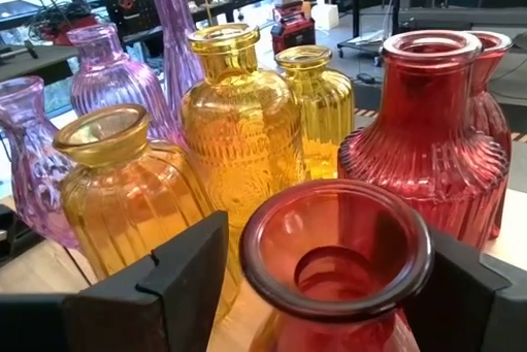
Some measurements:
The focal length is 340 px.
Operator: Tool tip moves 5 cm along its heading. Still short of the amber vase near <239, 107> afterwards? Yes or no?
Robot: Yes.
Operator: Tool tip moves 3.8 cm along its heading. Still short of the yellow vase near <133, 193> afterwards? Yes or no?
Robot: No.
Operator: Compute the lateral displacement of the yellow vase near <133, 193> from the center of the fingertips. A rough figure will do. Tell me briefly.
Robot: Around 6 cm left.
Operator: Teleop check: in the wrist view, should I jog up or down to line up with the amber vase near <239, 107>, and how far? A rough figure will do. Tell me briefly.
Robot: Looks like 3 cm up.
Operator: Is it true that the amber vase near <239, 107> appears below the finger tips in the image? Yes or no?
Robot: No.
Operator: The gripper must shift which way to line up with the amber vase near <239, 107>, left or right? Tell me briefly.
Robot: Left, as far as I can tell.
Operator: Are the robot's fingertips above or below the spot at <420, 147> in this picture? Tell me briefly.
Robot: The robot's fingertips appear below the spot at <420, 147> in the picture.
